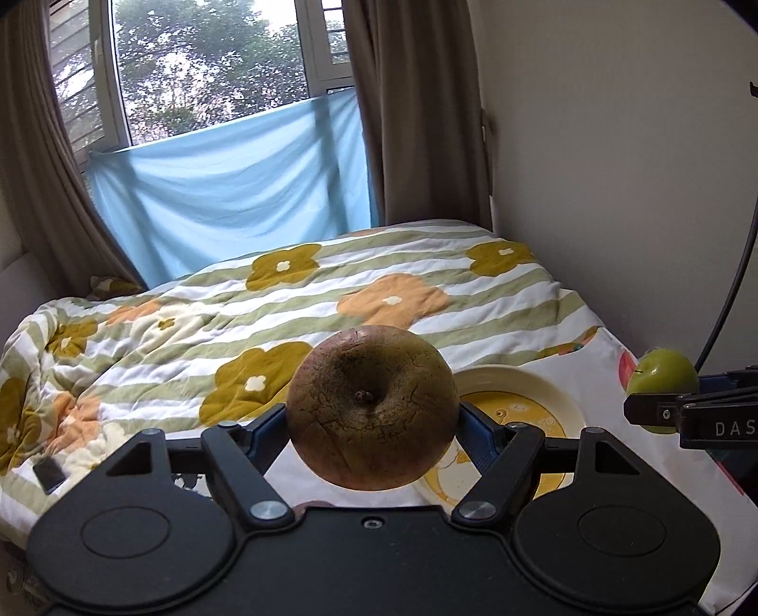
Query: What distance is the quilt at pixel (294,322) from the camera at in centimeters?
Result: 92.2cm
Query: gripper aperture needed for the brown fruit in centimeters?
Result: 6.4cm
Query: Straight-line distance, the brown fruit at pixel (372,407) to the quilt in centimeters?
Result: 82.7cm
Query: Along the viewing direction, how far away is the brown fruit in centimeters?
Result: 12.3cm
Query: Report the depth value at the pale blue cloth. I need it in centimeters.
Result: 140.9cm
